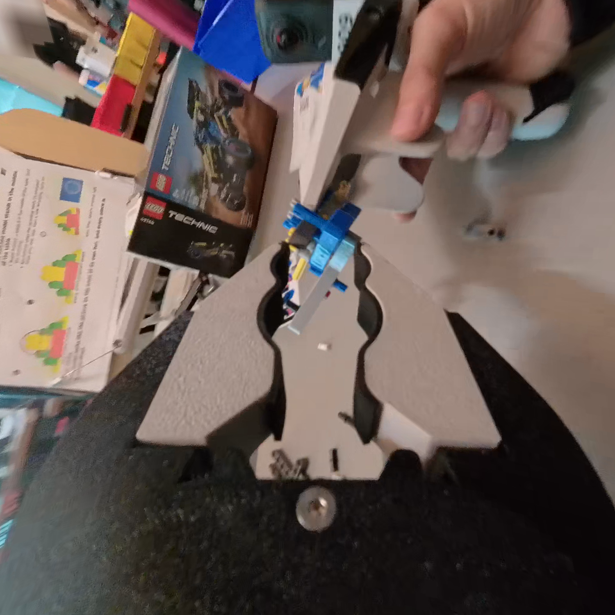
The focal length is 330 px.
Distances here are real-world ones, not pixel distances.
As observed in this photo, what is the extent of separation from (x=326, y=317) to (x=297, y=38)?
216 mm

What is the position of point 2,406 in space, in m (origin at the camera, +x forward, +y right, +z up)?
(1.622, -1.399, -0.437)

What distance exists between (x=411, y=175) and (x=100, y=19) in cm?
272.4

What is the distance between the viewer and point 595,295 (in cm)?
16.2

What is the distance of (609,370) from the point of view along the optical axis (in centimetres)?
15.4

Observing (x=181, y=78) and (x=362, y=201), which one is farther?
(x=181, y=78)

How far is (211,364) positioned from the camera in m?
0.081

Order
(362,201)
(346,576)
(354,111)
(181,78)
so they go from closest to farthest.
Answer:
1. (346,576)
2. (354,111)
3. (362,201)
4. (181,78)

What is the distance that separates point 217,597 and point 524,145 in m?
0.257

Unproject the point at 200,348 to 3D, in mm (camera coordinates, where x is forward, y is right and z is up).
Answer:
(85, -27, -9)

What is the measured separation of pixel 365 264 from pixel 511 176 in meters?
0.152

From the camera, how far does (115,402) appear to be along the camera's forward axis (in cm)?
7.3

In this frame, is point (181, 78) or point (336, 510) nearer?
point (336, 510)

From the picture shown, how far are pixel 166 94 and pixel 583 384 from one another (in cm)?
46.1

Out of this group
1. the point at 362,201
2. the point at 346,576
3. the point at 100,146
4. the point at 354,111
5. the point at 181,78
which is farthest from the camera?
the point at 100,146

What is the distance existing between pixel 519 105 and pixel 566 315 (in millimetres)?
115

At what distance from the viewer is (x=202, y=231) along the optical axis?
39.8cm

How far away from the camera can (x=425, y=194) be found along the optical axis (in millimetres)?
248

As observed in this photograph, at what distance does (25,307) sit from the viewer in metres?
0.427

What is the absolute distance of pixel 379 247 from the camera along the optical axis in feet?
0.903

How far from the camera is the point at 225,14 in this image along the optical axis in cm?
42.8

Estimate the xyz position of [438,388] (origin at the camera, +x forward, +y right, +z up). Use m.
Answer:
(0.074, 0.029, -0.017)
